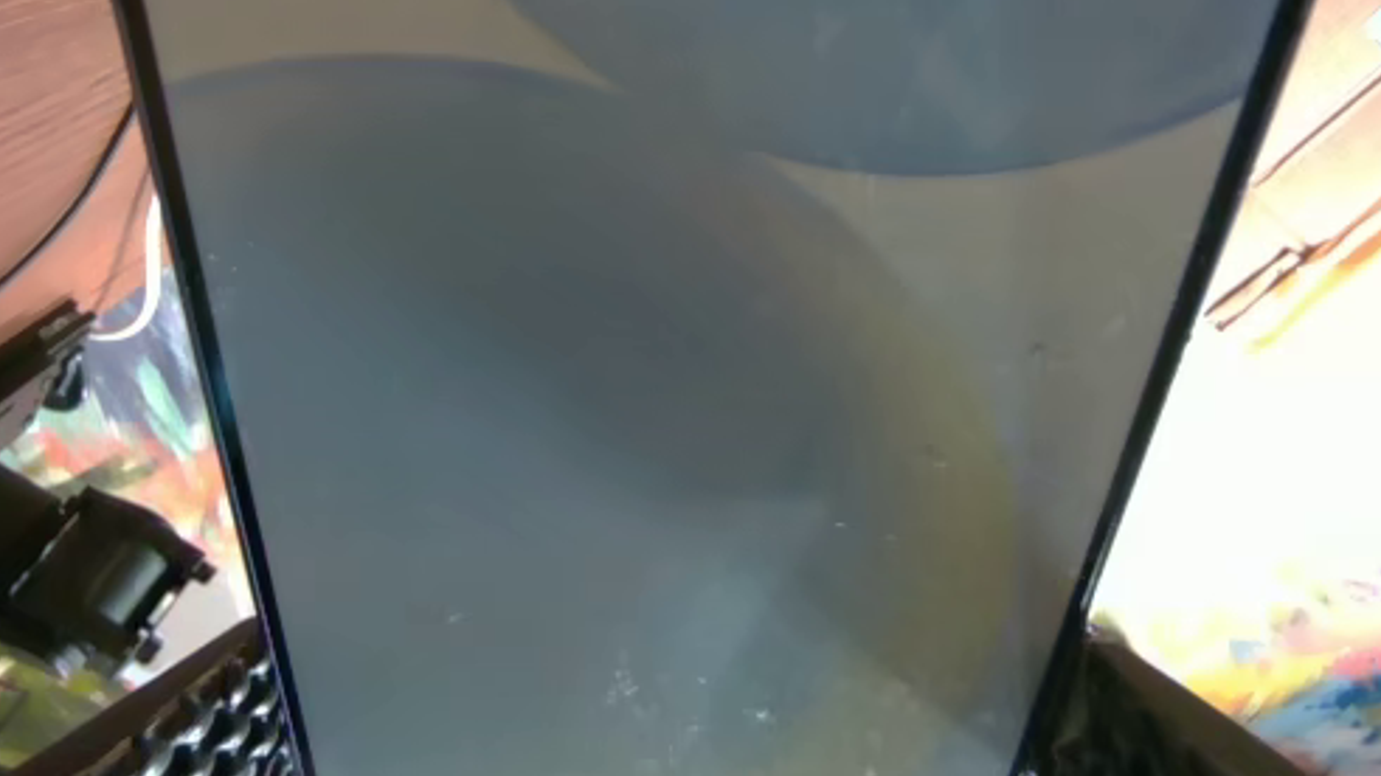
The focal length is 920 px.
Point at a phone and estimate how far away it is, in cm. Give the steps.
Position in the image: (687, 344)
Endpoints: (201, 343), (1182, 343)
Size in the image = 1182 - 201 = 981 px
Real size ≈ 7.7 cm
Distance = focal length × real size / size in the image = 920 × 7.7 / 981 = 7.2 cm
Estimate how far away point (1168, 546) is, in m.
1.107
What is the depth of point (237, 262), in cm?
7.0
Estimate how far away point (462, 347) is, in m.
0.073
